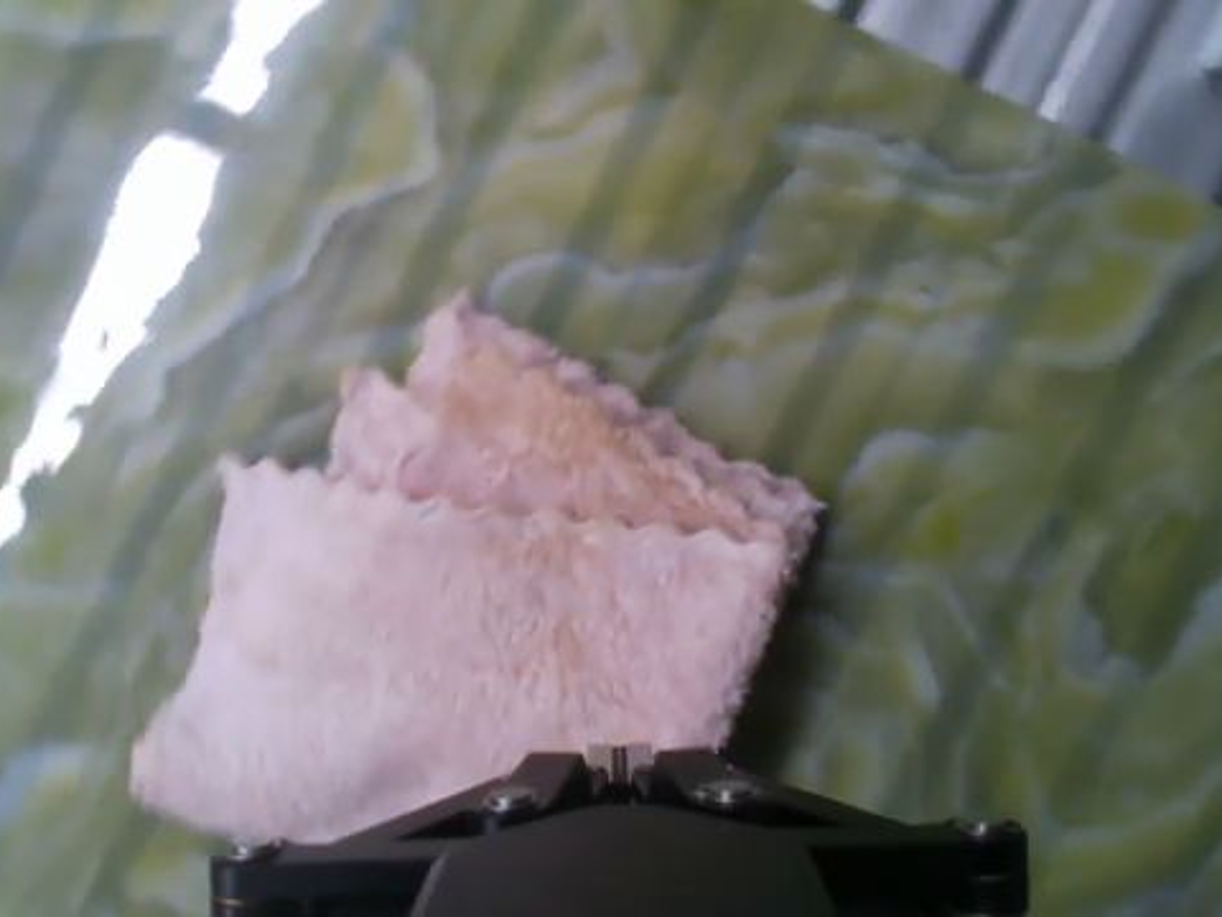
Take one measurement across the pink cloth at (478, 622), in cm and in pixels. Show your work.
Physical size ≈ 16.4 cm
Opposite edges: (222, 516), (730, 727)
Size in pixels = √((730 − 222)² + (727 − 516)²) = 550 px
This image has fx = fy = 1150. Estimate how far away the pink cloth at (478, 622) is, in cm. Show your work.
Depth = focal length × physical size ÷ size in pixels = 1150 × 16.4 ÷ 550 = 34.3 cm
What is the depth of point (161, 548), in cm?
35.3
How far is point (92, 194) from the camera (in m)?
0.349
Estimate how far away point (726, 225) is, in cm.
33.8
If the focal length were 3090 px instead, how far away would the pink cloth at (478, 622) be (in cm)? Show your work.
Depth = focal length × physical size ÷ size in pixels = 3090 × 16.4 ÷ 550 = 92.1 cm
